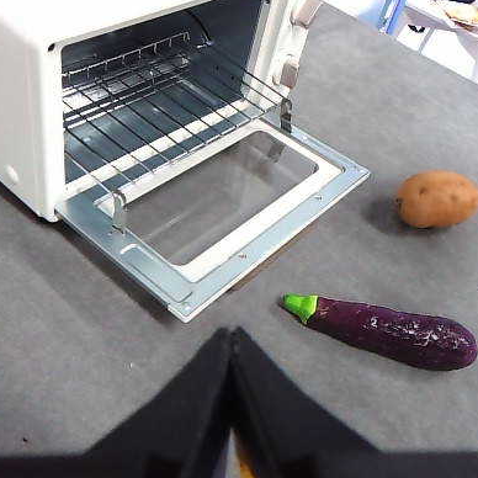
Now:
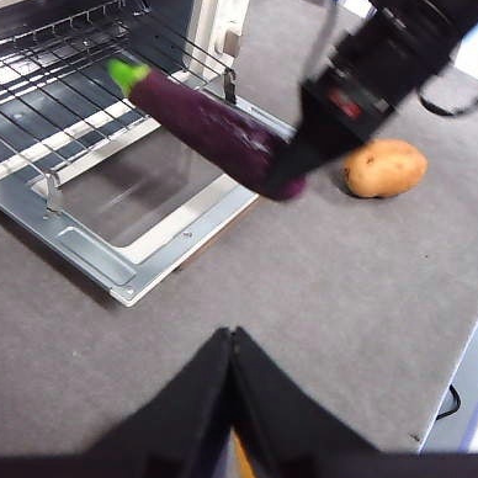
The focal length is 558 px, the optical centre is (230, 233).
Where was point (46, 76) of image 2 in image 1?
[114, 103]
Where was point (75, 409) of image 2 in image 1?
hidden
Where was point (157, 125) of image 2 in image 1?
[215, 150]
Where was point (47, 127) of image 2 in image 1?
[114, 150]
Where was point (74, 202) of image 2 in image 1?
[135, 221]
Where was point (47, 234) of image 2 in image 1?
[111, 250]
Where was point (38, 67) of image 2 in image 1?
[108, 94]
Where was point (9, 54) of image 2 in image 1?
[82, 82]
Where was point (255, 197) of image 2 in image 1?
[308, 223]
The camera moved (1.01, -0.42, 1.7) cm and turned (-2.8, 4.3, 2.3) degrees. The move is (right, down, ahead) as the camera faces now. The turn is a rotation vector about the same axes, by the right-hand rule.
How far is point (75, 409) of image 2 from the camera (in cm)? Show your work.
Match in image 1: hidden, so can't triangulate
Depth by eye ≈ 39.7 cm
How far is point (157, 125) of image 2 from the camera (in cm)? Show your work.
Match in image 1: (215, 150)
Lens distortion: small
Without the rotation = (215, 150) rotated by (2.8, -4.3, -2.3) degrees = (169, 123)
Disparity in x = 169 − 157 = 12 px
Pixels from centre = 169 − 230 = -61 px
Depth = (focal length × move right − pixels from centre × move ahead) ÷ disparity = (558 × 1.01 − (-61) × 1.7) ÷ 12 = (563.58 − (-103.7)) ÷ 12 = 667.28 ÷ 12 = 55.6 cm
